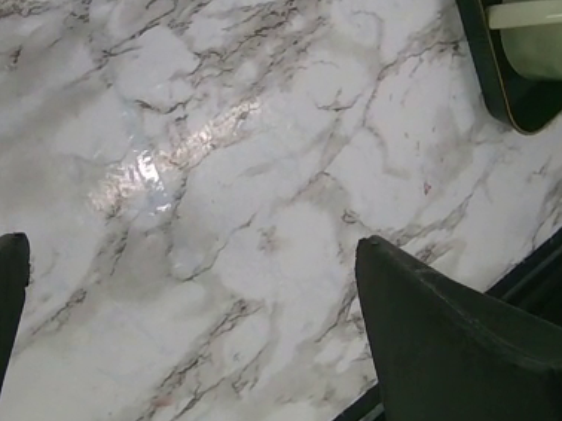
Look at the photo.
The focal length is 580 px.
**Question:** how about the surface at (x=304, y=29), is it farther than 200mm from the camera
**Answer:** Yes

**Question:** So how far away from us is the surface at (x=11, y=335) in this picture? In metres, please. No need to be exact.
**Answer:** 0.13m

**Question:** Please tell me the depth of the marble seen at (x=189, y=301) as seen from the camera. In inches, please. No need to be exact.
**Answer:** 12in

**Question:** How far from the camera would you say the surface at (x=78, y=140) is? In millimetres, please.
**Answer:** 261mm

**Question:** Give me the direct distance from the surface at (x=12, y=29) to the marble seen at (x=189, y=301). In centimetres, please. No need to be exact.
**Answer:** 16cm

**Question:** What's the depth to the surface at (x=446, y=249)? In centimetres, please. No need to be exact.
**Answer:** 43cm

